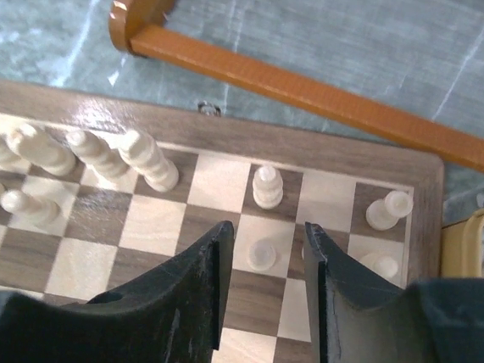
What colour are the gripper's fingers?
Black
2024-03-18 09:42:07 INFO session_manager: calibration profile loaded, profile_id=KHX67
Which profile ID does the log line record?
The log line records the profile ID KHX67.
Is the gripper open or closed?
The gripper is open.
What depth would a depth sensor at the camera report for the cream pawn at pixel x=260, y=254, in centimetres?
19.9 cm
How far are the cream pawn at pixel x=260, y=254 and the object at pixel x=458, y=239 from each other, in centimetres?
10.5 cm
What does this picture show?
A black gripper is held over a wooden chessboard with pale chess pieces on it, resting on a worn bluish-grey surface.
